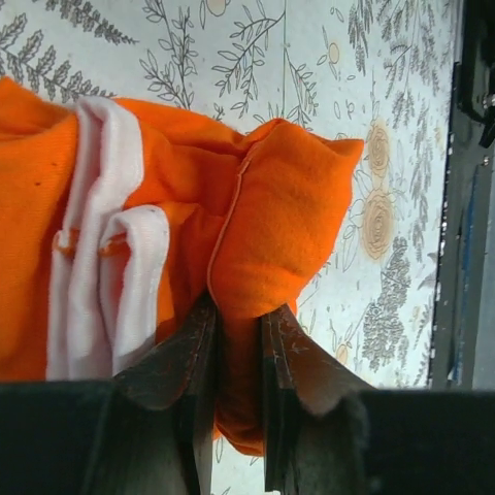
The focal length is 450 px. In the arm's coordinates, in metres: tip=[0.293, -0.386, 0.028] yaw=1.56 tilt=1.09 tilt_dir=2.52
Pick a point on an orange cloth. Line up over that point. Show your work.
Orange cloth: at (250, 191)
Going straight down, the gripper lands at: (210, 302)
Error right in the picture ≈ -0.019 m (as if seen from straight overhead; perspective puts the point's pixel right of the landing spot)
Error up in the picture ≈ 0.037 m
Picture right, in the arm's axes = (cos(yaw), sin(yaw)) = (cos(1.56), sin(1.56)) = (0.011, 1.000)
Picture up, in the arm's axes = (-sin(yaw), cos(yaw)) = (-1.000, 0.011)
Move = error right × picture right + error up × picture up = -0.019 × (0.011, 1.000) + 0.037 × (-1.000, 0.011) = (-0.037, -0.019) m
New position = tip + move = (0.293, -0.386) + (-0.037, -0.019) = (0.256, -0.405) m
Length of the move = √((-0.037)² + (-0.019)²) = 0.042 m
Lined up to begin with (within 0.02 m)? 0.042 ≥ 0.02, so no
